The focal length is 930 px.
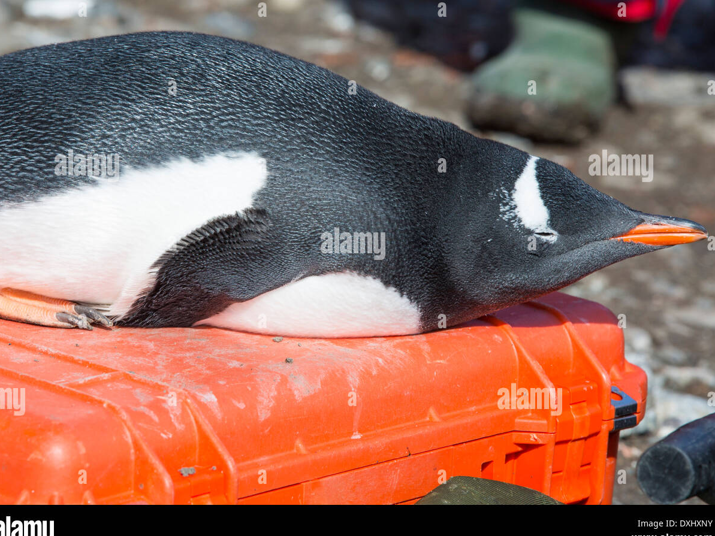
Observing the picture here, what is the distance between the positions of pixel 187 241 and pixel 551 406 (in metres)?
0.75

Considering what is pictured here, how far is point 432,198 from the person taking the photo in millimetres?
1780

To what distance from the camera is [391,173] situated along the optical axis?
1749 millimetres

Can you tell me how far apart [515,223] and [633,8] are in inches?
138

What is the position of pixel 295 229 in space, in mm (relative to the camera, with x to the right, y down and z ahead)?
(-111, -69, 1650)

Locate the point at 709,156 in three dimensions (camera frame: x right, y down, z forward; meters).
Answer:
(1.83, -0.58, 4.83)

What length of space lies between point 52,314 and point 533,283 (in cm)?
92

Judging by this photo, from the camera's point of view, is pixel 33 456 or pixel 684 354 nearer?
pixel 33 456

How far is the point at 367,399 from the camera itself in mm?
1586

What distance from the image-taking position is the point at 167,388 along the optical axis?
1.43m

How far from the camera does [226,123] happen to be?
65.9 inches

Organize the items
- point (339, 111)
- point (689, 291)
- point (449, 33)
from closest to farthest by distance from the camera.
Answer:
point (339, 111) < point (689, 291) < point (449, 33)

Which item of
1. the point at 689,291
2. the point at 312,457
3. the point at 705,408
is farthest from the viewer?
the point at 689,291

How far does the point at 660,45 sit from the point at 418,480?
5.00m

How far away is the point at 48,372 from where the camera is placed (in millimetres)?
1443

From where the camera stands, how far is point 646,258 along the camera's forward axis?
383 cm

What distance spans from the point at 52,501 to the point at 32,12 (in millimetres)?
4373

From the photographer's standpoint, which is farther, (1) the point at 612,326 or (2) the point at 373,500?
(1) the point at 612,326

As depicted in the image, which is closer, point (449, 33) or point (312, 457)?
point (312, 457)

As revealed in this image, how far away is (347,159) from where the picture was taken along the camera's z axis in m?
1.71

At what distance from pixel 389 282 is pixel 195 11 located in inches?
170

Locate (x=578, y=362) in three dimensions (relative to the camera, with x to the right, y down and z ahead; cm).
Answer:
(45, 19, 191)

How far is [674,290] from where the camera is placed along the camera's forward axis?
359cm
